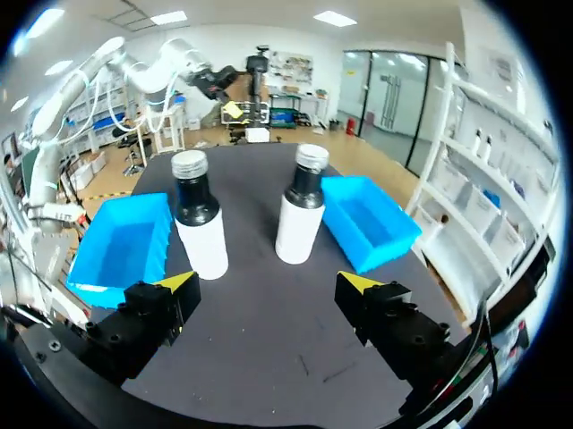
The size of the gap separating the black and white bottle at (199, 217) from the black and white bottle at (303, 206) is 82 mm.
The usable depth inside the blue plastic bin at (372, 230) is 68 mm.
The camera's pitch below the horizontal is 40°.
